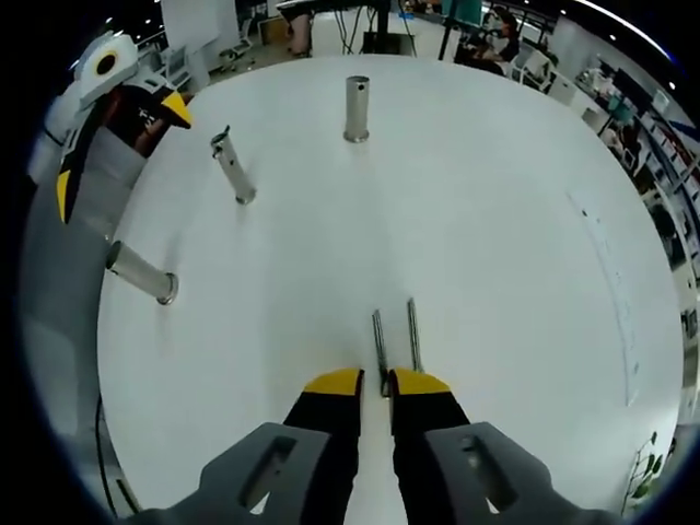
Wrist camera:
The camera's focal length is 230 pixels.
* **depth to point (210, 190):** 17.1 cm
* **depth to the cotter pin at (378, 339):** 12.7 cm
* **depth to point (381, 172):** 18.0 cm
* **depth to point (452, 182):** 18.0 cm
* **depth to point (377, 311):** 13.4 cm
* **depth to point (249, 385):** 11.2 cm
